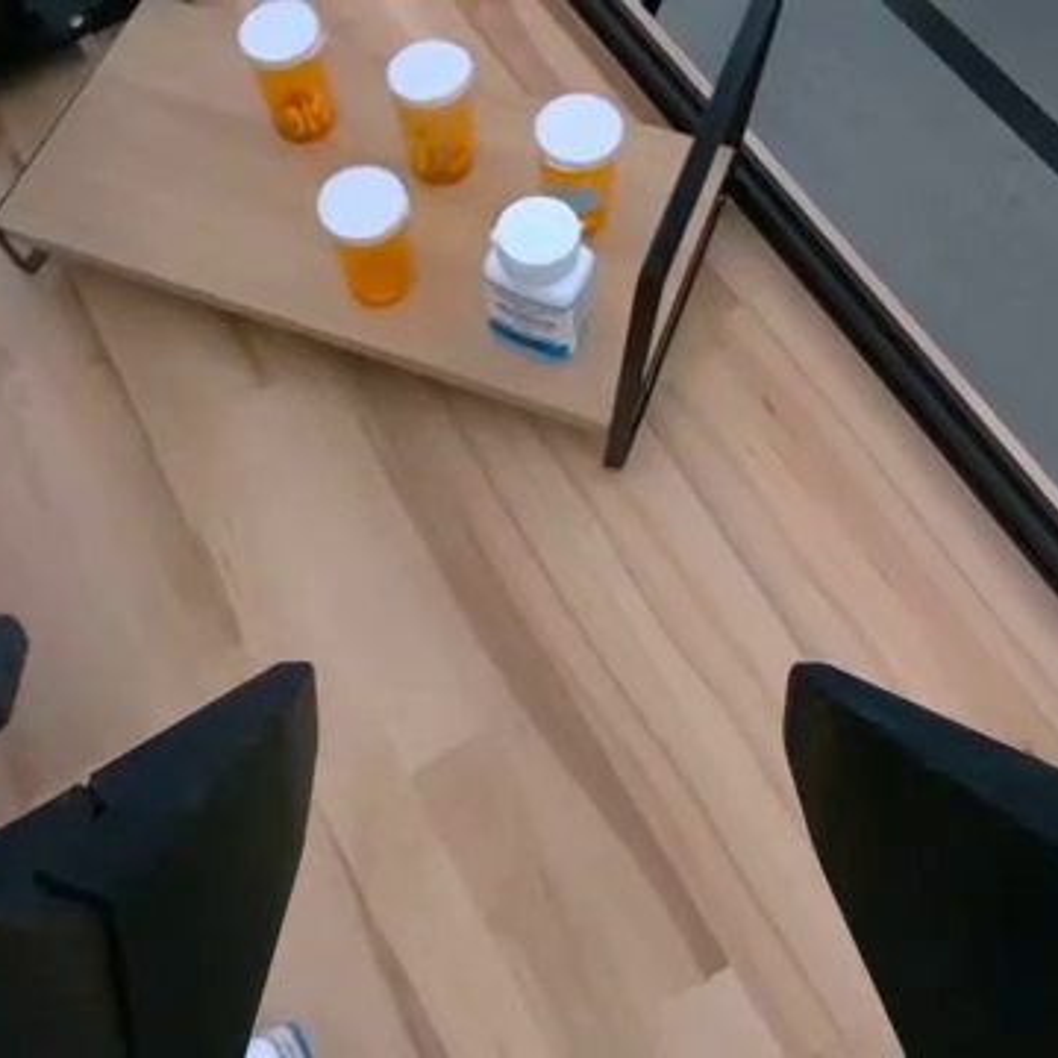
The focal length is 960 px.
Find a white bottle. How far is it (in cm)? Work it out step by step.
Pixel: (542, 263)
Opposite edges: (484, 271), (592, 284)
Apparent size = sqrt((592 - 484)^2 + (284 - 271)^2) = 109 px
Actual size ≈ 5.3 cm
Distance = focal length * actual size / apparent size = 960 * 5.3 / 109 = 46.7 cm
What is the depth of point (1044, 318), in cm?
151.5
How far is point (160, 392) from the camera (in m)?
0.576
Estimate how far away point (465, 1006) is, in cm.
44.8
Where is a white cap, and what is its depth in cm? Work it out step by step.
Pixel: (365, 192)
Opposite edges: (318, 204), (407, 204)
Apparent size = 407 - 318 = 89 px
Actual size ≈ 4.5 cm
Distance = focal length * actual size / apparent size = 960 * 4.5 / 89 = 48.5 cm
